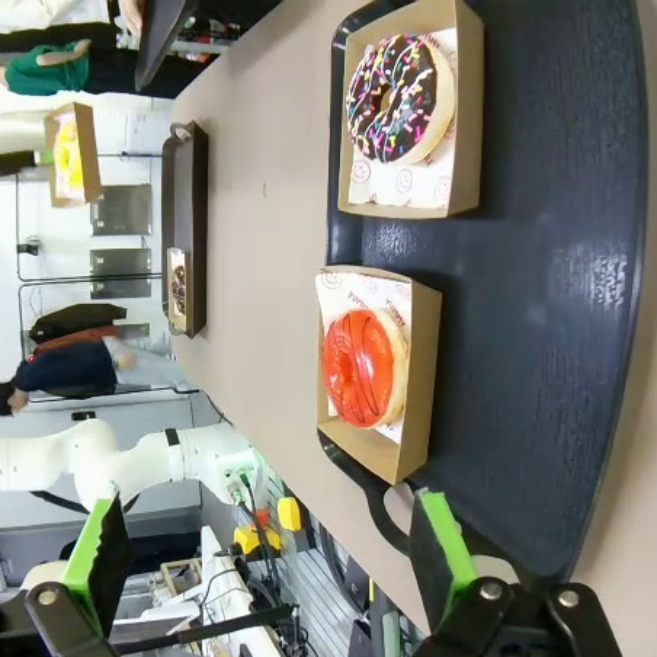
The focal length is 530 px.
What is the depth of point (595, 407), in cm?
23.4
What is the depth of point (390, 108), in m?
0.31
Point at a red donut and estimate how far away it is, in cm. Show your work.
Pixel: (364, 342)
Opposite edges: (365, 310), (365, 428)
Apparent size = 428 - 310 = 118 px
Real size: about 8.8 cm
Depth = focal length * real size / apparent size = 530 * 8.8 / 118 = 39.5 cm
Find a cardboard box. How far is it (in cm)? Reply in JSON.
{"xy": [380, 29], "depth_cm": 32.1}
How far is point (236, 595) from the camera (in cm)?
117.8
